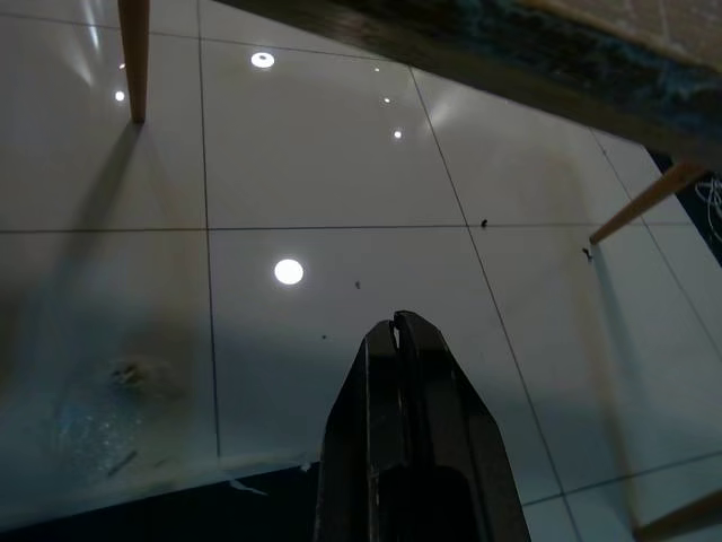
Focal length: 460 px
What depth would a depth sensor at the camera report for the point at (501, 365)? Answer: About 98.3 cm.
Of the point at (690, 172) and the wrapper @ (133, 373), which one is farther from the camera? Answer: The point at (690, 172).
Is the point at (84, 434) nearer to the camera than the point at (564, 452), or the other way round? Answer: The point at (84, 434).
What distance separates the point at (134, 296) from the wrapper @ (133, 373)? Answer: About 14.1 cm.
How much distance separates the camera from the point at (126, 288)? Answer: About 84.0 cm.
What depth does the camera see the point at (240, 288) at? Answer: About 89.4 cm.
Can you tell how far the point at (134, 296) is from the camera? Answer: About 83.7 cm.
